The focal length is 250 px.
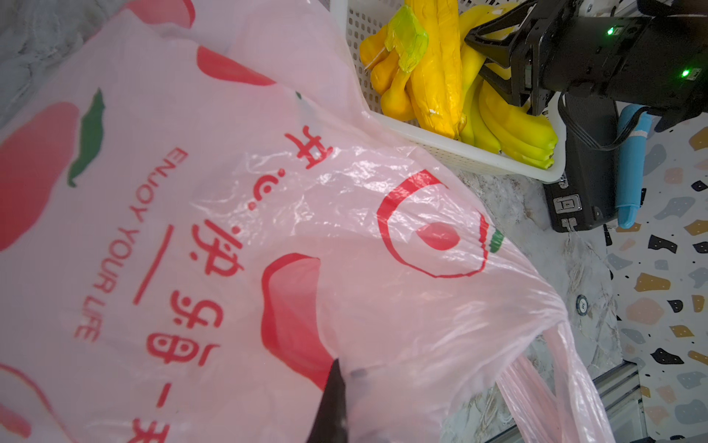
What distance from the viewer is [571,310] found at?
504 mm

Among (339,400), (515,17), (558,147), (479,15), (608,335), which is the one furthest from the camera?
(608,335)

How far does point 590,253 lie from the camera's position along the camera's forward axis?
21.61 inches

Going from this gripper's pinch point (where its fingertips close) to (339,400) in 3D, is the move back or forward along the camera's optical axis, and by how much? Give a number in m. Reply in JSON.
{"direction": "back", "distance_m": 0.024}

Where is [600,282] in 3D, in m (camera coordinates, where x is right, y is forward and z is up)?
(0.564, 0.556, -0.108)

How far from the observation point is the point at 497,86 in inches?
11.74

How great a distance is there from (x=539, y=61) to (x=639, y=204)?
1.427 ft

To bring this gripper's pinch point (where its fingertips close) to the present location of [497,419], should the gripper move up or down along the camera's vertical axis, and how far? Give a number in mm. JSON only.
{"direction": "down", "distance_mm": 234}

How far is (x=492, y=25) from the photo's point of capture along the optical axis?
275 mm

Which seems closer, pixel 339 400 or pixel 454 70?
pixel 339 400

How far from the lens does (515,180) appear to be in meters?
0.469

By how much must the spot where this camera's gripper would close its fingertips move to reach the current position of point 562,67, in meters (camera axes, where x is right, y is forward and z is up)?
(0.197, 0.135, 0.193)

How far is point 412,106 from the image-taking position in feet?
0.960

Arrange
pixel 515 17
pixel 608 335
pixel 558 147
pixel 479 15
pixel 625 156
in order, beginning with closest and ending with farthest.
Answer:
pixel 515 17
pixel 479 15
pixel 558 147
pixel 625 156
pixel 608 335

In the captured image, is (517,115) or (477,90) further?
(477,90)

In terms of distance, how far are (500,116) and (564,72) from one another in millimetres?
101

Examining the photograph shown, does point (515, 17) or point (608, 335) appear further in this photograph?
point (608, 335)

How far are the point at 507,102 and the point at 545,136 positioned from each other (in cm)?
6.2

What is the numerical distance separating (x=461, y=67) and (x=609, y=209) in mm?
439

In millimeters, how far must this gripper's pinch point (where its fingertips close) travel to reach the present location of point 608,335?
751

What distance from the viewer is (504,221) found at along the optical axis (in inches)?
17.56

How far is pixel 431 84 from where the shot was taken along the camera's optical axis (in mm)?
263

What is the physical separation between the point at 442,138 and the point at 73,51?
0.359 meters

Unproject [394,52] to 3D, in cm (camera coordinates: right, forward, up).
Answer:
(4.8, 27.0, 18.2)

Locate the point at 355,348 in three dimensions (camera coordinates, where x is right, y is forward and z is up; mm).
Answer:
(2, 110, -49)

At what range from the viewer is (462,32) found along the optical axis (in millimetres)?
299

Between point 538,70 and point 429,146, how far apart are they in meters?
0.116
